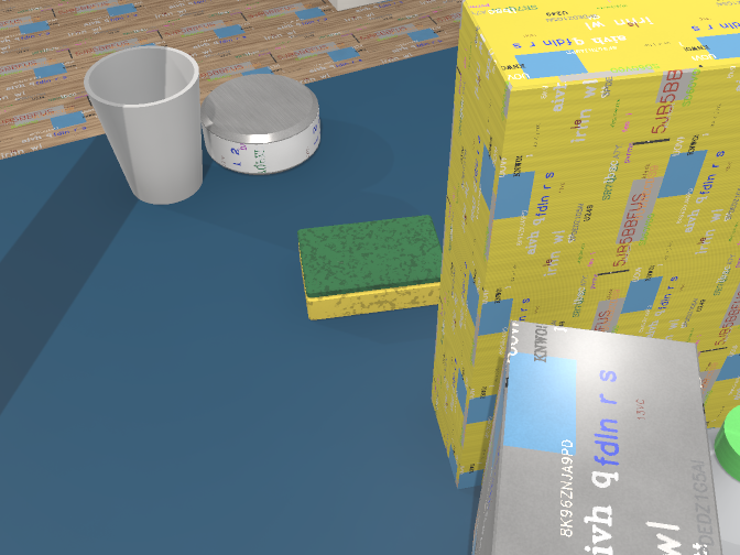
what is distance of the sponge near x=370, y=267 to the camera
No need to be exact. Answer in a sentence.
I'd estimate 19 in.
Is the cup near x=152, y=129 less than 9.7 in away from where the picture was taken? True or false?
false
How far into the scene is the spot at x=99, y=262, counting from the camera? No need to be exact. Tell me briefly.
21 in.
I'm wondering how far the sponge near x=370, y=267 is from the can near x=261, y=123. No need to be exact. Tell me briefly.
Around 6 in.
